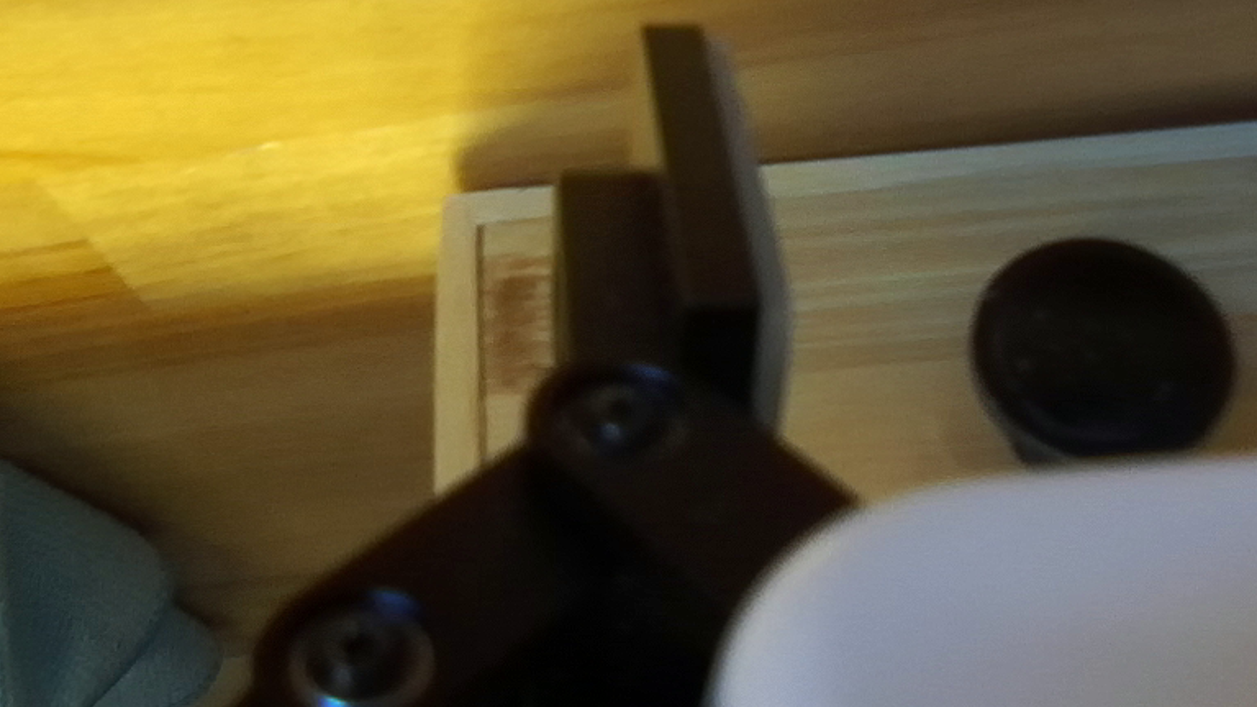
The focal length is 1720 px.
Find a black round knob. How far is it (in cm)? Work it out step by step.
Location: (1100, 327)
Opposite edges: (972, 360), (1229, 335)
Apparent size = sqrt((1229 - 972)^2 + (360 - 335)^2) = 258 px
Physical size ≈ 3.0 cm
Depth = focal length * physical size / apparent size = 1720 * 3.0 / 258 = 20.0 cm
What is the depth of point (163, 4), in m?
0.23
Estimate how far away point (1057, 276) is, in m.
0.21
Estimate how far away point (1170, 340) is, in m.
0.20
